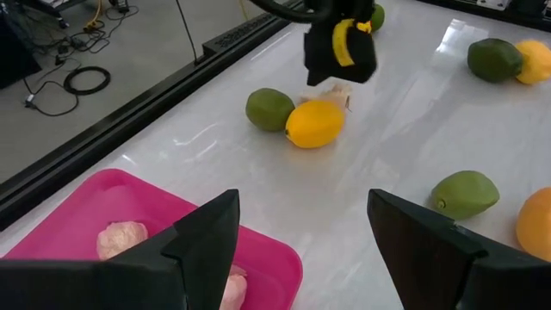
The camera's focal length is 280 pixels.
Depth-wise, of the dark green oval toy fruit @ x=494, y=57 and the yellow fruit @ x=316, y=119, the nearer is the yellow fruit.
The yellow fruit @ x=316, y=119 has a width of 6.4cm.
